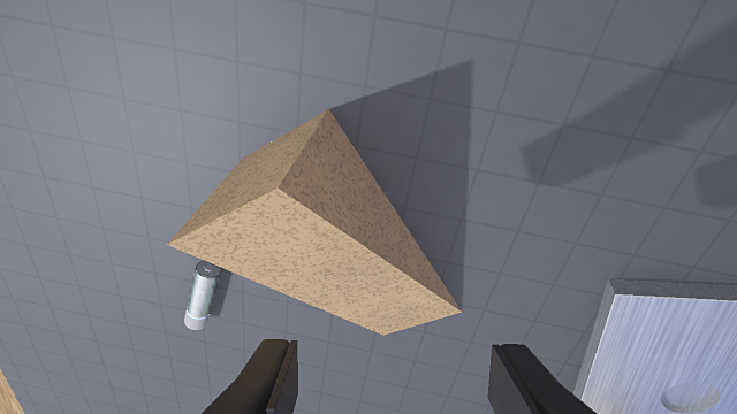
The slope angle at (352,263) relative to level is 27°.
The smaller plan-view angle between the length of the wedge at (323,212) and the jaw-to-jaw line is 57°.
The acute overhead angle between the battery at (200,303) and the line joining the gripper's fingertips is 70°.
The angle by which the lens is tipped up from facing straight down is 34°.
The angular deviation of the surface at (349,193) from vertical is 0°.
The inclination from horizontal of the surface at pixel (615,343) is 0°.
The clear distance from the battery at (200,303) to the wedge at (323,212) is 0.058 meters.
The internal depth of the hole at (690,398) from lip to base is 0.004 meters.
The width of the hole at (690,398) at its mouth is 0.029 meters.
